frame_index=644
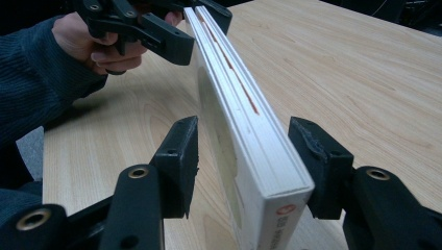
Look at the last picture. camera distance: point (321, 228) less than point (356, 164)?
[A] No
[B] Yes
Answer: B
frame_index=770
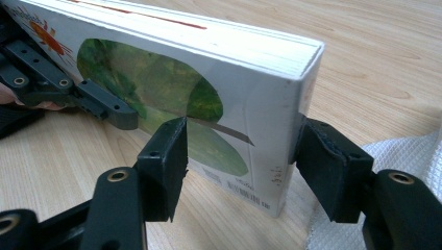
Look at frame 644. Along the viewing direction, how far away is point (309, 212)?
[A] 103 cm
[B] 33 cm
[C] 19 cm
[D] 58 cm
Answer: C
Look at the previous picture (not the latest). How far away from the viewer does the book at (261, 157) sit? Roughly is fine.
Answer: 7 cm
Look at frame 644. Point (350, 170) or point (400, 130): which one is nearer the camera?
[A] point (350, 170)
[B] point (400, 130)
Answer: A
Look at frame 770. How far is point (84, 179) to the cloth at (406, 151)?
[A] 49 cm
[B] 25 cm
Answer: B
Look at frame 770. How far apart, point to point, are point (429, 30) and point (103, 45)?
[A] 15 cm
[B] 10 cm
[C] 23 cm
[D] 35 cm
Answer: D
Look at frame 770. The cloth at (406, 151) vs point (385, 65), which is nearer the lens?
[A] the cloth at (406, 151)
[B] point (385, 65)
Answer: A
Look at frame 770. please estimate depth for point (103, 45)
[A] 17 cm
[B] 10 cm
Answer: B
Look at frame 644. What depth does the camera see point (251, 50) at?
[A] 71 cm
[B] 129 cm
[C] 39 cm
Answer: C
